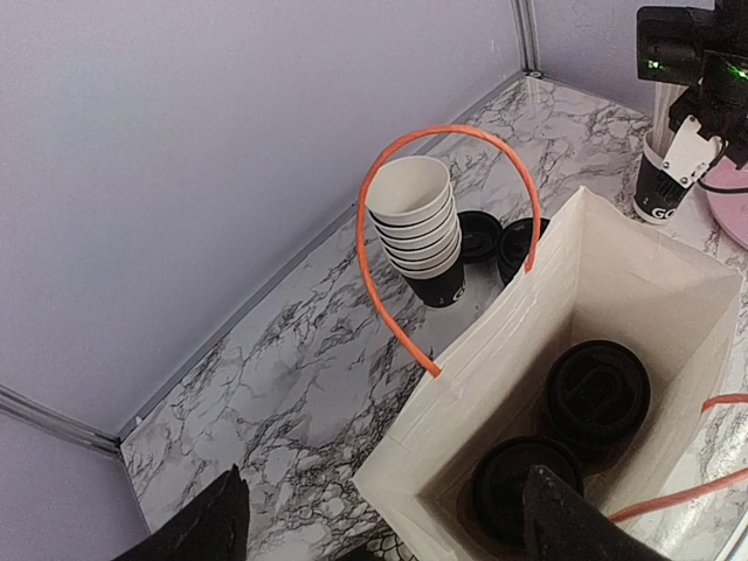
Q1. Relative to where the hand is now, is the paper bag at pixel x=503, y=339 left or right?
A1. Easy: right.

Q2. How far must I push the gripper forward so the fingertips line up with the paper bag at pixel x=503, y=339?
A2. Approx. 12.7 cm.

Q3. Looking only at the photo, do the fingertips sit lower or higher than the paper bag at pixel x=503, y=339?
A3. The fingertips are lower in the photo.

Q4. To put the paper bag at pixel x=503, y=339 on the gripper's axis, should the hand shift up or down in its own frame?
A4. Move the gripper down.

